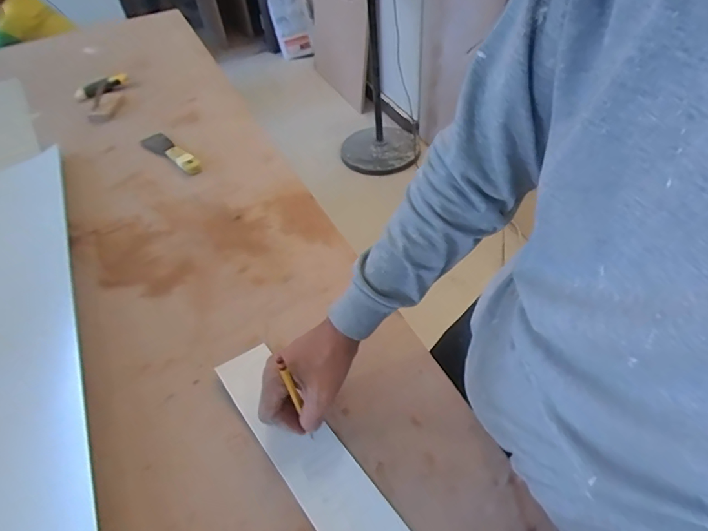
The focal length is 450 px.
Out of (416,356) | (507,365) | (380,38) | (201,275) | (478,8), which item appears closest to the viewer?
(507,365)

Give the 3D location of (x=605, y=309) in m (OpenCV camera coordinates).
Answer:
(0.147, 0.025, 0.260)

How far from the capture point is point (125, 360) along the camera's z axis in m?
0.598

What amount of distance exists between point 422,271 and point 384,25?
200.4cm

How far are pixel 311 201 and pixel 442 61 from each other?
1.473 metres

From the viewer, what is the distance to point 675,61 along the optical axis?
0.183 metres

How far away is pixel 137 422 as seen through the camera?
21.12 inches

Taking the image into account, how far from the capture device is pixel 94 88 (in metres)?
1.130

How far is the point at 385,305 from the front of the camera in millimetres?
455

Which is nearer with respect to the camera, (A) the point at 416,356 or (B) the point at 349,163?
(A) the point at 416,356

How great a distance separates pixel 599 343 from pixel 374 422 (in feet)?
1.049

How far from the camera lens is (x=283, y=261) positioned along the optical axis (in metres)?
0.703

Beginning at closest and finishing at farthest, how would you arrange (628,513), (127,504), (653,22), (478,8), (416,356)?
(653,22), (628,513), (127,504), (416,356), (478,8)

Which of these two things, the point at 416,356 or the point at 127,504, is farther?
the point at 416,356

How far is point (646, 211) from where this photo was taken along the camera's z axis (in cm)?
22.4

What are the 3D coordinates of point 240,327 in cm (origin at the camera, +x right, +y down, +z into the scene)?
(-16.1, 8.7, 63.1)

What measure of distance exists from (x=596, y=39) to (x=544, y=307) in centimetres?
16.9

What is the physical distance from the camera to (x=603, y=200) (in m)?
0.248

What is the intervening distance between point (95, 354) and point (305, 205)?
0.409 m

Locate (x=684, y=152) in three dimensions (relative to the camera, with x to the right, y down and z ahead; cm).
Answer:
(14.2, -4.8, 19.1)

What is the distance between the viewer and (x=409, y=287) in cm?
45.5

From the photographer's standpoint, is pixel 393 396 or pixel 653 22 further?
pixel 393 396

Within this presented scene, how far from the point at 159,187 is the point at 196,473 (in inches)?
22.73
